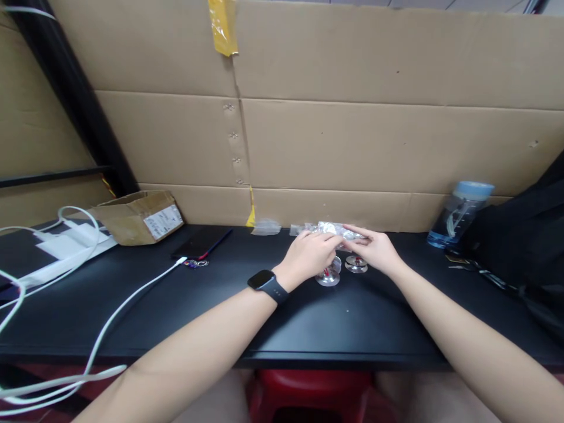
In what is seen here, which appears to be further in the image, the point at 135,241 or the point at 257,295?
the point at 135,241

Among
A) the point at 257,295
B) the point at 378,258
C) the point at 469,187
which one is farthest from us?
the point at 469,187

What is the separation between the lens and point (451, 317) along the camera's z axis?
0.23 metres

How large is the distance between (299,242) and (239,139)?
1.167 ft

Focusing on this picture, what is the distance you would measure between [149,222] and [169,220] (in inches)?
2.38

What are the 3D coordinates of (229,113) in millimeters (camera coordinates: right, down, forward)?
(-114, -291, 433)

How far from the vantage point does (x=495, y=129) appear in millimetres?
359

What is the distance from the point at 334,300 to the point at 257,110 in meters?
0.55

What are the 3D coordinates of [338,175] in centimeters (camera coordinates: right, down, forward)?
(15.7, -13.1, 48.9)

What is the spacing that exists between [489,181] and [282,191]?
23.03 inches

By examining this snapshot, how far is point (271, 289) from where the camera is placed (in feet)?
0.92

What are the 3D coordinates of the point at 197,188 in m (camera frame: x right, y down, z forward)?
(-0.233, -0.088, 0.569)

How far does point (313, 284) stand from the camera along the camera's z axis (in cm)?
37.1

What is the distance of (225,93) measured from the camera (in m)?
0.42

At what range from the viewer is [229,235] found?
0.57 m

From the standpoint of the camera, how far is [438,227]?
472 mm

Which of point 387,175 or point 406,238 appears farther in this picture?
point 406,238

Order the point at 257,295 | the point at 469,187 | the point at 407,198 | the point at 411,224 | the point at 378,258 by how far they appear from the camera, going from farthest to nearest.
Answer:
the point at 411,224 → the point at 407,198 → the point at 469,187 → the point at 378,258 → the point at 257,295

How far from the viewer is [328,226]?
1.419 feet

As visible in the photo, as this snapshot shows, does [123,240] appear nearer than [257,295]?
No

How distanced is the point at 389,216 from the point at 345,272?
0.921 ft

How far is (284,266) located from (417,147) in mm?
490

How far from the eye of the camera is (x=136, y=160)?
55.4 centimetres
